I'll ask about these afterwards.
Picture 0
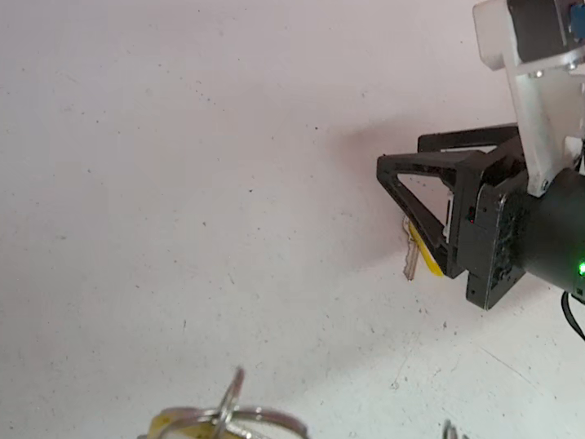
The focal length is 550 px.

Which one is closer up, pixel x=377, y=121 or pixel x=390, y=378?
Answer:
pixel x=390, y=378
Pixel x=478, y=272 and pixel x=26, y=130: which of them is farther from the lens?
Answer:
pixel x=26, y=130
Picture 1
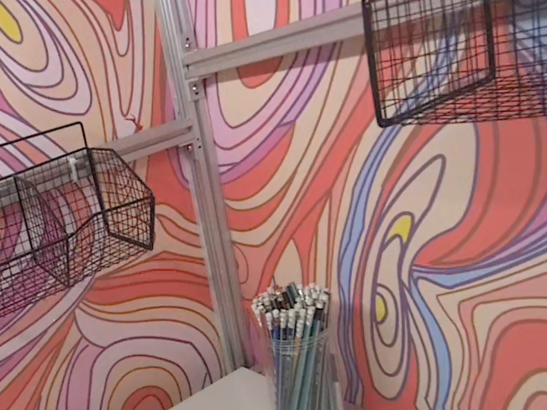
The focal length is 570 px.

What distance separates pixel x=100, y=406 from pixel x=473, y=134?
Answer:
roughly 23.0 inches
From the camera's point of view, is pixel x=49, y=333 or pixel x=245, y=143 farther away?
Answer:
pixel x=245, y=143
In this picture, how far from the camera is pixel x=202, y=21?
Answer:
roughly 33.6 inches
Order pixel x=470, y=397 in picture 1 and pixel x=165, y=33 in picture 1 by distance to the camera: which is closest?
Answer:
pixel x=470, y=397 in picture 1
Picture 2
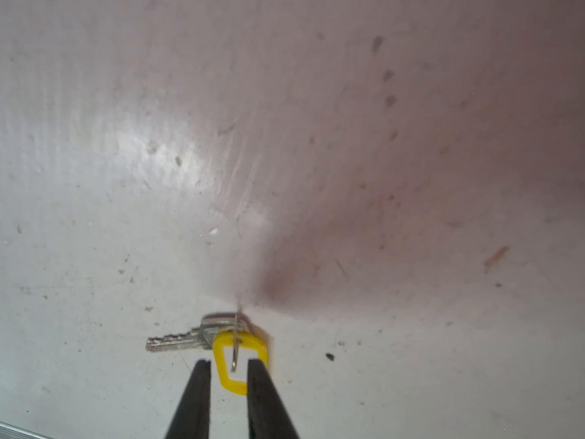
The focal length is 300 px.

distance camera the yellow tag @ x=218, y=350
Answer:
roughly 4.8 inches
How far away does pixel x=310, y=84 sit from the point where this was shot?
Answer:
roughly 2.5 inches
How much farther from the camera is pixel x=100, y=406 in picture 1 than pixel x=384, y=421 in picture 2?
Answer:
25.5 inches
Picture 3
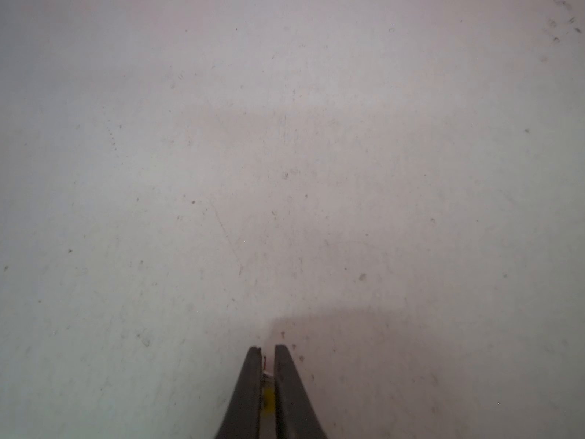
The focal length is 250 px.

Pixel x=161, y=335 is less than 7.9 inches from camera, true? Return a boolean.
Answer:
true
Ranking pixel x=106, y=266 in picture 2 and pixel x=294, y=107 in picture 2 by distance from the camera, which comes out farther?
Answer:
pixel x=106, y=266 in picture 2
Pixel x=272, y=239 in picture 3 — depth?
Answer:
roughly 4.9 inches
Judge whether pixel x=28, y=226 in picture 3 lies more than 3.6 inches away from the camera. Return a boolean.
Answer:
true
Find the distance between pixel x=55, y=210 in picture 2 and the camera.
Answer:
roughly 3.2 inches
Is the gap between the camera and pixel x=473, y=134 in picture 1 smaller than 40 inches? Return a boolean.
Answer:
true
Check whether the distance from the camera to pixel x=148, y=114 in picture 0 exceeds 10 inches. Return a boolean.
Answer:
true
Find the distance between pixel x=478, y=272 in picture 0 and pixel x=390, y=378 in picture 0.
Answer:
roughly 4.5 inches
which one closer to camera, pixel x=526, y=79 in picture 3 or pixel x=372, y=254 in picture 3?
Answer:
pixel x=372, y=254 in picture 3
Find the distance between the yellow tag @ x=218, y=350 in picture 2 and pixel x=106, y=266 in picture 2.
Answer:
roughly 2.2 inches
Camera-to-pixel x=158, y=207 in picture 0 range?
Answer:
roughly 14.4 inches
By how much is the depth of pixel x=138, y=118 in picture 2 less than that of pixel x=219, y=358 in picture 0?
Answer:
10.7 inches
